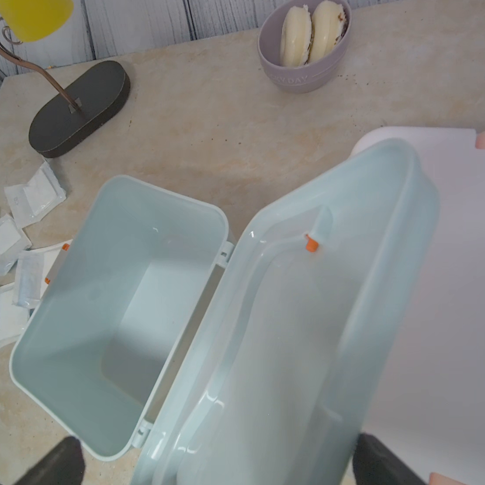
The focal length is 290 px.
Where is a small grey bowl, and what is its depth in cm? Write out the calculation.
Position in the image: (302, 78)
Opposite edges: (257, 44), (348, 44)
Apparent size = 348 - 257 = 91 px
True size ≈ 11.1 cm
Distance from the camera = focal length × true size / apparent size = 290 × 11.1 / 91 = 35.4 cm
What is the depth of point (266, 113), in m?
0.42
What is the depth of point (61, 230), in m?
0.49
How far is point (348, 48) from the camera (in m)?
0.41
